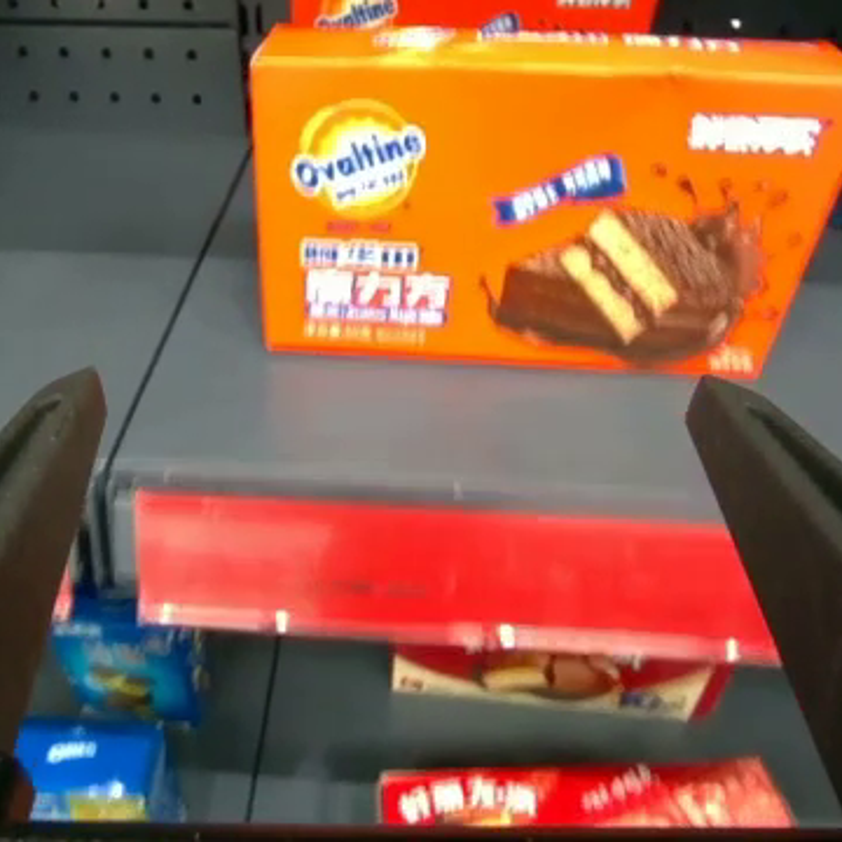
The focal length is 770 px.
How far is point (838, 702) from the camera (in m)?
0.085
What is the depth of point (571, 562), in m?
0.239
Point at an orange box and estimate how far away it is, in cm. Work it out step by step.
Position in the image: (546, 195)
Edge pixels: (257, 184), (827, 213)
Span in the image = sqrt((827 - 257)^2 + (213 - 184)^2) = 571 px
Actual span: about 18.8 cm
Distance = focal length * actual span / span in the image = 770 * 18.8 / 571 = 25.4 cm
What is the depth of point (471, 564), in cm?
24.2
